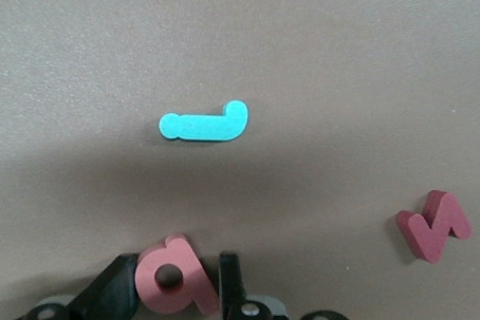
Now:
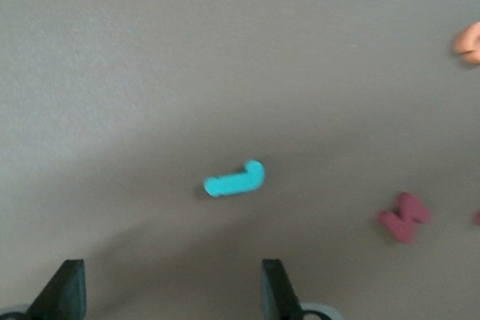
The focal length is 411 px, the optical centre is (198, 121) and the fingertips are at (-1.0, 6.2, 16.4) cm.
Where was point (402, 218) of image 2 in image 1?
[431, 225]
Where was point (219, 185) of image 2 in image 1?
[180, 125]
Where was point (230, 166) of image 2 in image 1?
[203, 103]
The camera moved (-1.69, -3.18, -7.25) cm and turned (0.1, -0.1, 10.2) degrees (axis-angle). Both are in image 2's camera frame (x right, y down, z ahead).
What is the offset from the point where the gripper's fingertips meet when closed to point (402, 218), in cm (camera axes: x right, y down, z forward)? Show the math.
In image 1: (431, 225)
Lens distortion: small
With the camera's turn undone = (431, 225) rotated by (-0.1, 0.1, -10.2) degrees = (447, 183)
Shift in x = 447 - 402 = 45 px
Pixels from centre = 447 - 198 = 249 px
Depth = (focal length * move right - pixels from centre * move ahead) / shift = (411 * (-1.69) - 249 * (-7.25)) / 45 = (-694.59 - (-1805.25)) / 45 = 1110.66 / 45 = 24.7 cm
Right of the camera = (x - centre x) * depth / focal length = (402 - 198) * 24.7 / 411 = 12.3 cm
Down from the camera = (y - centre y) * depth / focal length = (218 - 121) * 24.7 / 411 = 5.8 cm
From the fingertips = (right, down, depth) - fingertips = (12.3, 5.8, 24.7) - (-1.0, 6.2, 16.4) = (13.3, -0.4, 8.3) cm
Is that point where the fingertips would close? no
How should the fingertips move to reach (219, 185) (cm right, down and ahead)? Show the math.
In image 1: (180, 125)
Lens distortion: small
With the camera's turn undone = (180, 125) rotated by (-0.1, 0.1, -10.2) degrees = (182, 129)
Shift in y = 129 - 185 = -56 px
Pixels from centre = 129 - 121 = 8 px
Depth = (focal length * move down - pixels from centre * move ahead) / shift = (411 * (-3.18) - 8 * (-7.25)) / (-56) = (-1306.98 - (-58)) / (-56) = -1248.98 / (-56) = 22.3 cm
Right of the camera = (x - centre x) * depth / focal length = (219 - 198) * 22.3 / 411 = 1.1 cm
Down from the camera = (y - centre y) * depth / focal length = (185 - 121) * 22.3 / 411 = 3.5 cm
From the fingertips = (right, down, depth) - fingertips = (1.1, 3.5, 22.3) - (-1.0, 6.2, 16.4) = (2.1, -2.7, 5.9) cm
Is that point where the fingertips would close? no
